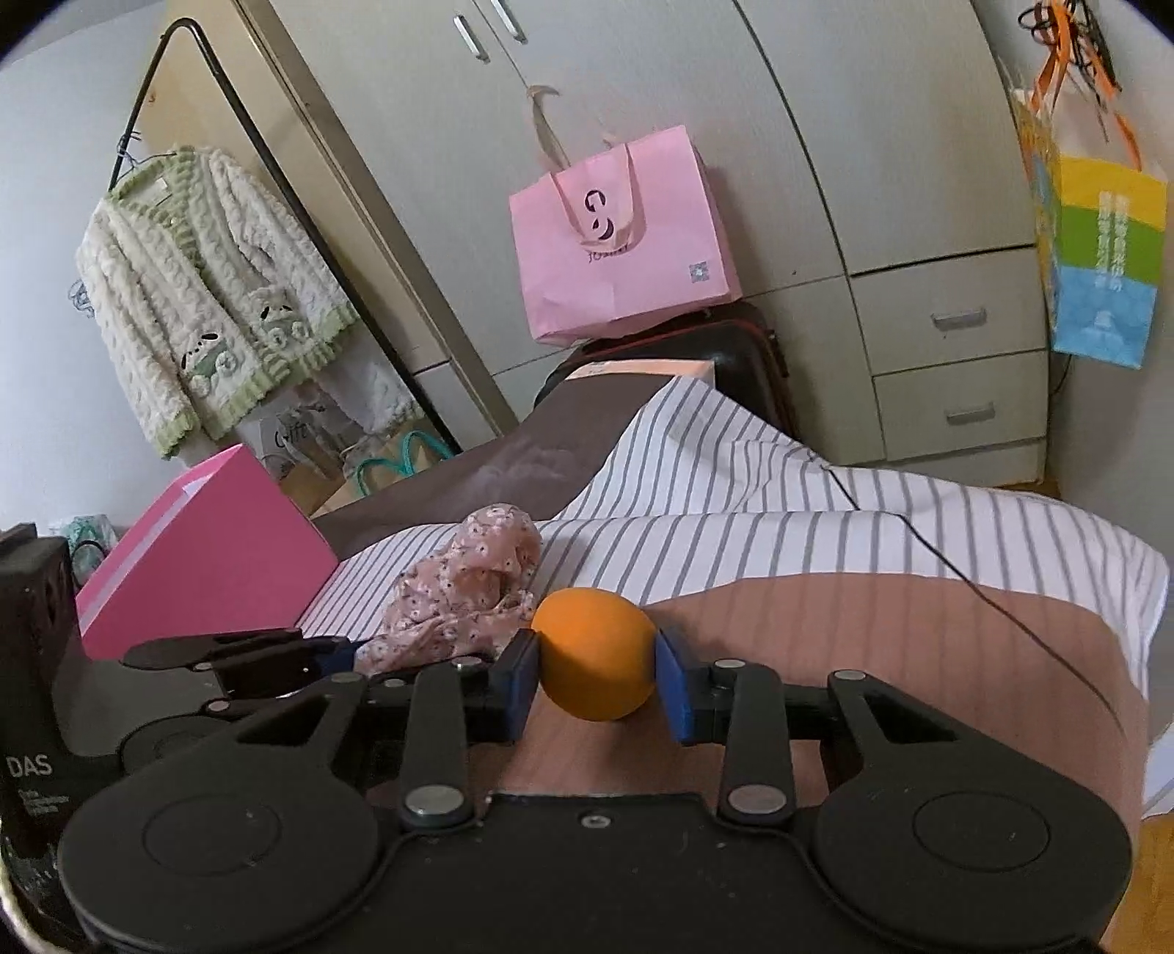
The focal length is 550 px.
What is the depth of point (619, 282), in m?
0.713
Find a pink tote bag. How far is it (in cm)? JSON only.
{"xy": [621, 246], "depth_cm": 69.2}
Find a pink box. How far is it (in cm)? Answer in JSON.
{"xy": [221, 555], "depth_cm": 28.0}
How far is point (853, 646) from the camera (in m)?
0.156
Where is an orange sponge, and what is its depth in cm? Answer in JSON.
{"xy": [596, 637], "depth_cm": 14.0}
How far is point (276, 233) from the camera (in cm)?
90.9
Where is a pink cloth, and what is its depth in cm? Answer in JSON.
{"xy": [462, 601], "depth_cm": 19.6}
